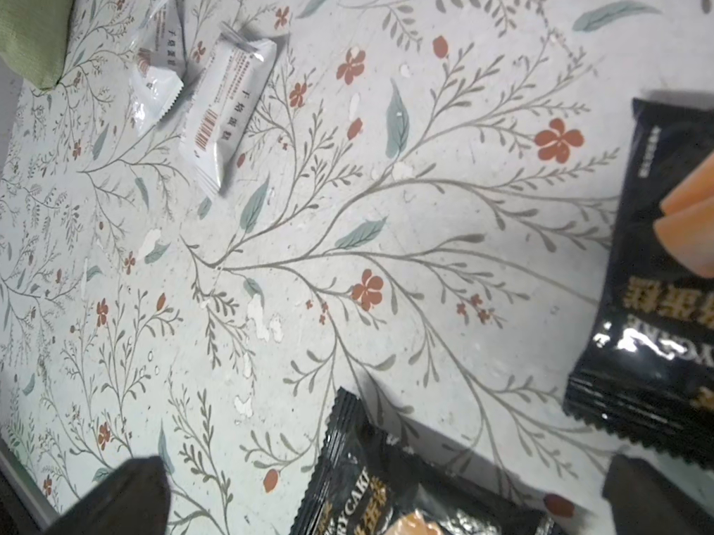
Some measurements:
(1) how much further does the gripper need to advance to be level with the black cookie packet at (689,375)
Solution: 2.0 centimetres
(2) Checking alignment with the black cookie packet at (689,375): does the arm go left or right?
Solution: Right
